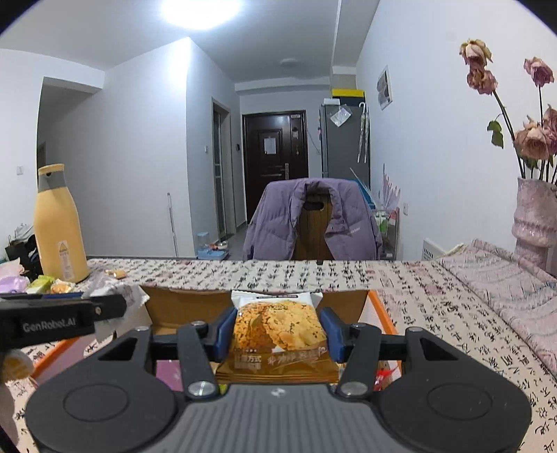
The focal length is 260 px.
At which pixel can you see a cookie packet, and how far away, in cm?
[279,331], 11.3 cm

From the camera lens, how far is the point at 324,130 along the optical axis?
107.90 inches

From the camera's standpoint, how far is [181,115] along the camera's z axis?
2381 mm

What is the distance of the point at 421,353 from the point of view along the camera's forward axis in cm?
6.8

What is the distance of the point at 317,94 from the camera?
402.6 cm

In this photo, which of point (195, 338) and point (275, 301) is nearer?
point (195, 338)

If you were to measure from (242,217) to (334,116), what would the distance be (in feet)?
8.567

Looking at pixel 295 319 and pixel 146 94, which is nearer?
pixel 295 319

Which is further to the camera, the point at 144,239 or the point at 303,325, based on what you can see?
the point at 144,239

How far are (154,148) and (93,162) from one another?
1.020 meters

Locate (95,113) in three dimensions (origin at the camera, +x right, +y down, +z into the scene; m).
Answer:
(-2.423, -1.829, 2.401)

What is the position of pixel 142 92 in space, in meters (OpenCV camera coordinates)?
(-1.603, -1.863, 2.303)

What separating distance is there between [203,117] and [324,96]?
93.90 inches

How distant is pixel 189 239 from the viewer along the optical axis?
278.8cm

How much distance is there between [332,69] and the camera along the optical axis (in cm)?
300.6

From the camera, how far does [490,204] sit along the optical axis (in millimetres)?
703

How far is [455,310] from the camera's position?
348mm

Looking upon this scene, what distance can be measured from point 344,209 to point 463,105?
0.744 metres
